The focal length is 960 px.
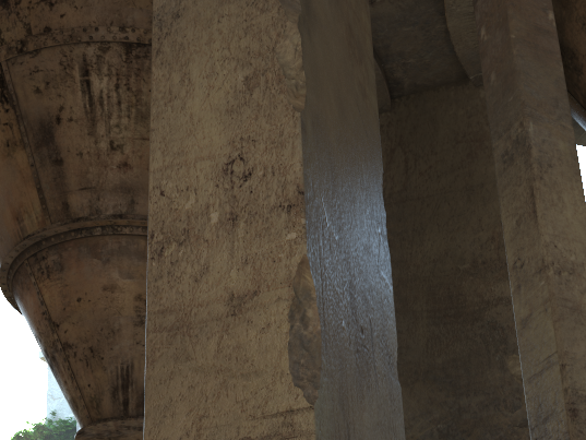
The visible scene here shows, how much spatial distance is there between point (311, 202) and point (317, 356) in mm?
605

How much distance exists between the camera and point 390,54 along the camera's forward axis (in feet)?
25.5

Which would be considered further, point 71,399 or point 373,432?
point 71,399

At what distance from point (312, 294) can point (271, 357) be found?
11.2 inches

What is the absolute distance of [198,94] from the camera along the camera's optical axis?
12.9ft

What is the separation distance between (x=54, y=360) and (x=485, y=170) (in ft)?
11.5

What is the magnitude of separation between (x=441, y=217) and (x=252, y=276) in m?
4.25

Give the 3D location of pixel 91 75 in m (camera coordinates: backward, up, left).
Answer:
(-6.93, 0.93, 1.34)

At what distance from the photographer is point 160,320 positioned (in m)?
3.46

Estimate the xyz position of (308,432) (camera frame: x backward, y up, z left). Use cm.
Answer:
(-300, -67, -4)

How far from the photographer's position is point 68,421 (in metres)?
42.9

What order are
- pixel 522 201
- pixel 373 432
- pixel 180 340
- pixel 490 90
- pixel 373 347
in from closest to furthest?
1. pixel 180 340
2. pixel 373 432
3. pixel 373 347
4. pixel 522 201
5. pixel 490 90

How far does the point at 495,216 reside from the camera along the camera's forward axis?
726cm

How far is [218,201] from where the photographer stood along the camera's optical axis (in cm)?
363

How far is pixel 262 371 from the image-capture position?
3.19 metres

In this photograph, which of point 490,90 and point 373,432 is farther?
point 490,90

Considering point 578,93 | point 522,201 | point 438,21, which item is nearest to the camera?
point 522,201

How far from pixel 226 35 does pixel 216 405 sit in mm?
1557

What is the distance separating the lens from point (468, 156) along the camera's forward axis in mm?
7625

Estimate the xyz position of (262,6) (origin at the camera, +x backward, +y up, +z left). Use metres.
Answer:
(-4.03, 0.81, 0.11)

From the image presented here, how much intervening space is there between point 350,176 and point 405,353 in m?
3.07

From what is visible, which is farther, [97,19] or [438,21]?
[438,21]

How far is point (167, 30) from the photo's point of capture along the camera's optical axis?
4.18 metres
